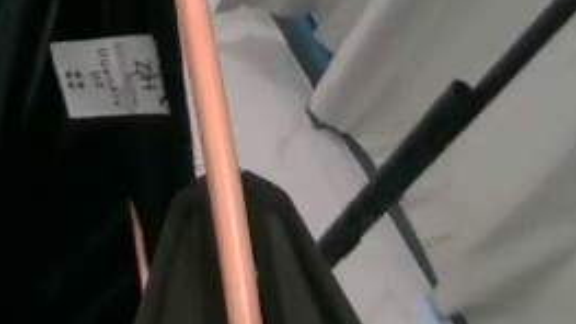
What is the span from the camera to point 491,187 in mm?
1605

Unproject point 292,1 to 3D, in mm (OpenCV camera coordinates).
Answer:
(4, -430, 1964)

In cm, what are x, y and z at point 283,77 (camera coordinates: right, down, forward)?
(-1.9, -22.4, 194.7)

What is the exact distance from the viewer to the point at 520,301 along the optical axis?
153.5 centimetres

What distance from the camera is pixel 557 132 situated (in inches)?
58.56

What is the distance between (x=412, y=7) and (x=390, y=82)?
19.6cm

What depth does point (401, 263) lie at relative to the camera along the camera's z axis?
1.680m

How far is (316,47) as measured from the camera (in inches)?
78.48

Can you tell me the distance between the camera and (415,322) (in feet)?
5.162

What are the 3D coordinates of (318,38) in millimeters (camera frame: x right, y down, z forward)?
(75, -335, 2000)

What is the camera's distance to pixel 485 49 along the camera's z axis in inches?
63.56

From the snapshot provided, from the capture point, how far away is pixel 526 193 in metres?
1.495

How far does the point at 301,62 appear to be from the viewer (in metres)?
2.011
